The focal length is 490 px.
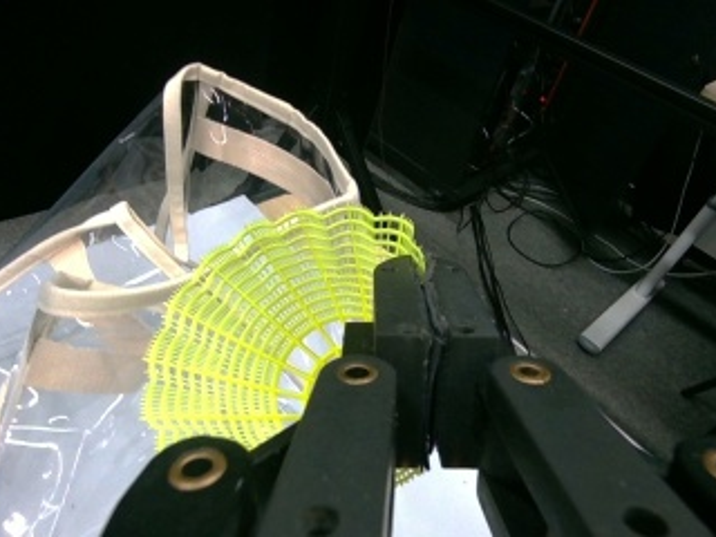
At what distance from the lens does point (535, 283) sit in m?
1.53

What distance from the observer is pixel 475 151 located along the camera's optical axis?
165.7cm

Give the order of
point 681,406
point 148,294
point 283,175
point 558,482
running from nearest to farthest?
point 558,482
point 148,294
point 283,175
point 681,406

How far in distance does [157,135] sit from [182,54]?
1.01 meters

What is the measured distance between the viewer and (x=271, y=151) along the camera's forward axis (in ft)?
1.14

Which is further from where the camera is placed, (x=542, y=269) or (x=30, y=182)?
(x=542, y=269)

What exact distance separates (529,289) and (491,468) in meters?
1.53

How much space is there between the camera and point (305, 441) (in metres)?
0.06

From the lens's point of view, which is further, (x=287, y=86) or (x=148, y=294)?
(x=287, y=86)

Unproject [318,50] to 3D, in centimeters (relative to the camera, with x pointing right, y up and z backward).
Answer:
(-11.2, 63.2, -140.9)

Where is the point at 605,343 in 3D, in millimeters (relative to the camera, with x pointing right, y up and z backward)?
(702, -213, -1351)

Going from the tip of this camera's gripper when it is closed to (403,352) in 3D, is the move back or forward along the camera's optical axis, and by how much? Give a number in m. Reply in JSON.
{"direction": "back", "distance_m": 0.033}

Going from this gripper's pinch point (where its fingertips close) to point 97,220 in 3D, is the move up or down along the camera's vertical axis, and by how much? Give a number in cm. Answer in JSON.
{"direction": "up", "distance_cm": 3.8}

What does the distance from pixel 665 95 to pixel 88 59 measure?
113.3 centimetres

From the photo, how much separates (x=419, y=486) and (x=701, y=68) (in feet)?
4.24

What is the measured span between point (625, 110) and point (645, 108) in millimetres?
79

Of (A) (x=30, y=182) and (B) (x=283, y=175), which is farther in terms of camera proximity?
(A) (x=30, y=182)

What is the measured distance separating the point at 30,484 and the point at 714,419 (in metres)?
1.53

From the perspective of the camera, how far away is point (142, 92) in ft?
3.86

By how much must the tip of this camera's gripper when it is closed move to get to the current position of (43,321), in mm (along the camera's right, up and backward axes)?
(-154, -17, -110)

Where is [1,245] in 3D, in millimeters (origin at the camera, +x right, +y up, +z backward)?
(-828, 55, -1153)

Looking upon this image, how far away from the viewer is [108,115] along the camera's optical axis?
1148 mm

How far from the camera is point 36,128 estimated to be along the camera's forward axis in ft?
3.45

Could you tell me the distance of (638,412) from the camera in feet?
4.06

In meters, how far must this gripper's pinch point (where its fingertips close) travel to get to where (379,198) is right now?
1.63

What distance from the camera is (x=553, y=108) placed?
1778 mm

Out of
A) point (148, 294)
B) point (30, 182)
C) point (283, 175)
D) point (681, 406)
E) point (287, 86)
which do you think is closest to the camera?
point (148, 294)
